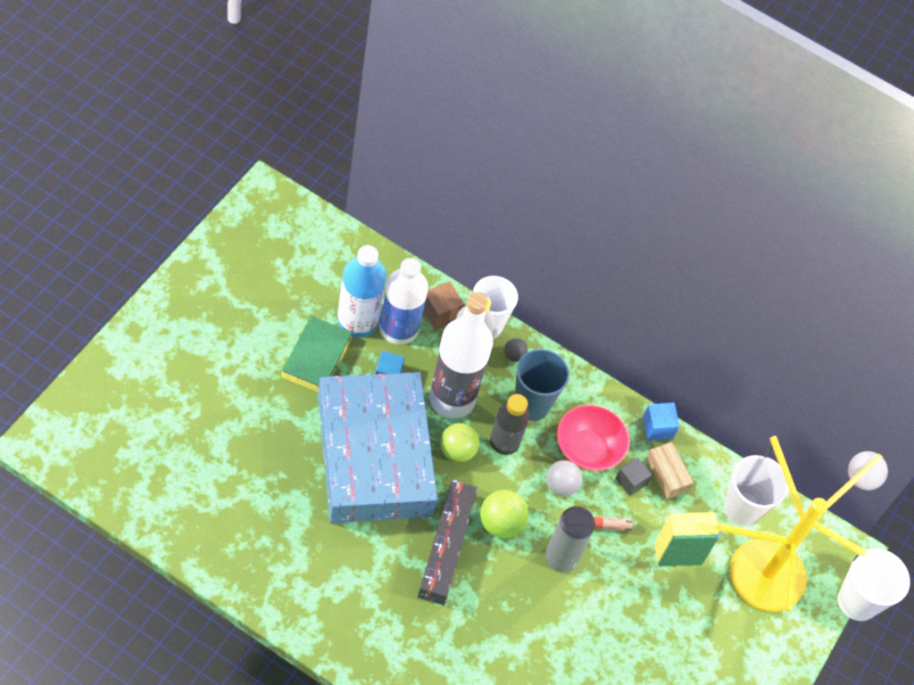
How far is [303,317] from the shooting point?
9.099 feet

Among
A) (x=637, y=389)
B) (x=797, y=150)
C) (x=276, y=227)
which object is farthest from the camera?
(x=637, y=389)

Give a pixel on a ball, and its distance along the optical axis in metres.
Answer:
(871, 474), 2.480 metres

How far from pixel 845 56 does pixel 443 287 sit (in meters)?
1.706

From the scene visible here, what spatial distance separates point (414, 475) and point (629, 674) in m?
0.439

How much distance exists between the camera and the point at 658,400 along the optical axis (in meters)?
3.423

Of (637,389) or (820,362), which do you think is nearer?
(820,362)

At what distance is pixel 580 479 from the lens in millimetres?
2639

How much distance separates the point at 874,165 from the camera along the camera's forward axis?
260.5cm

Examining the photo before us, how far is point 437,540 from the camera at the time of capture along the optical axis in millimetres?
2563

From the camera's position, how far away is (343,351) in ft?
8.958

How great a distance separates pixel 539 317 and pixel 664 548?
99.3 centimetres

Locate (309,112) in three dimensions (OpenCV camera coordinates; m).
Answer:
(-0.329, -0.512, 3.773)

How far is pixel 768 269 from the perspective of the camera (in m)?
2.929

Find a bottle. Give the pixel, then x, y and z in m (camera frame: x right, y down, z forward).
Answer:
(403, 303), at (-0.083, -0.061, 2.661)

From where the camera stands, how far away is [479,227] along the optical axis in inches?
131.27

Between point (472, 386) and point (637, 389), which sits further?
point (637, 389)

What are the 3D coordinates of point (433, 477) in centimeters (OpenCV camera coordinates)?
(-3.6, 20.6, 258.7)

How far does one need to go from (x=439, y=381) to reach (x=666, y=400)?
888mm
